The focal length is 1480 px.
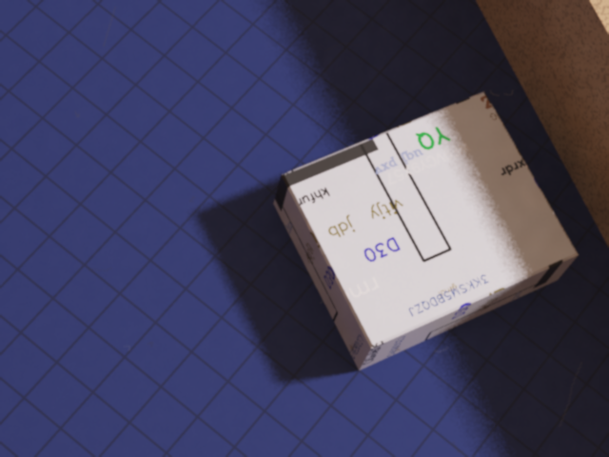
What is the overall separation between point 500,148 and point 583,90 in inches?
1.37

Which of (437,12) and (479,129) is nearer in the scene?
(479,129)

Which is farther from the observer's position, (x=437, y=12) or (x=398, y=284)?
(x=437, y=12)

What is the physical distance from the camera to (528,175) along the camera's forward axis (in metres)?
0.511

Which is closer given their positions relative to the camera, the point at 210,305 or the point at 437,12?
the point at 210,305

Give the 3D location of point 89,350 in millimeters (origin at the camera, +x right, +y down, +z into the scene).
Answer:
(-72, 41, 498)

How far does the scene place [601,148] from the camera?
512 millimetres

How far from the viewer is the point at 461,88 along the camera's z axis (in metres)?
0.552

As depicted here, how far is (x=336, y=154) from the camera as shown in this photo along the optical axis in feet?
1.657

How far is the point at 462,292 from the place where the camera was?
1.614 ft

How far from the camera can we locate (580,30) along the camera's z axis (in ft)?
1.629

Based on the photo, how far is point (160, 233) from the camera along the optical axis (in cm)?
51.6

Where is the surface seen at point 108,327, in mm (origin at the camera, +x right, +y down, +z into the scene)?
(-67, 34, 502)

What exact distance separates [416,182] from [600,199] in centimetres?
7.1

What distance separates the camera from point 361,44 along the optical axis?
55.3 centimetres

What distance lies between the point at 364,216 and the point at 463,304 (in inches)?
1.74

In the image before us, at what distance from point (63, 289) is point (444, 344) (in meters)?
0.133
